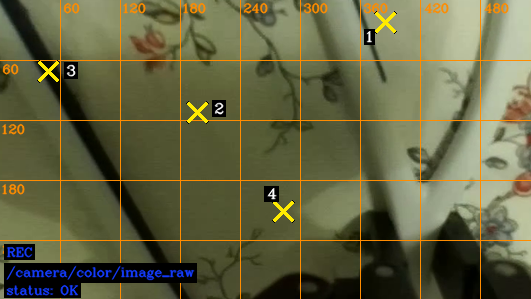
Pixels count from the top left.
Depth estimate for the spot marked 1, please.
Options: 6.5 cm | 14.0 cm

14.0 cm

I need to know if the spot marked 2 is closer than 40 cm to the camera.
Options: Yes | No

Yes

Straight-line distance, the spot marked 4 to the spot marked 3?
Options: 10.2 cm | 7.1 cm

7.1 cm

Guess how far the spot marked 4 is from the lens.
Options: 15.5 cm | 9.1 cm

15.5 cm

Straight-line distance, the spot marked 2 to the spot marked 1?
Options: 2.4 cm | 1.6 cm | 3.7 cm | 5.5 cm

5.5 cm

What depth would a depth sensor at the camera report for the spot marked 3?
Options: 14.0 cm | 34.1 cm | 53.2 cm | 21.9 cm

14.0 cm

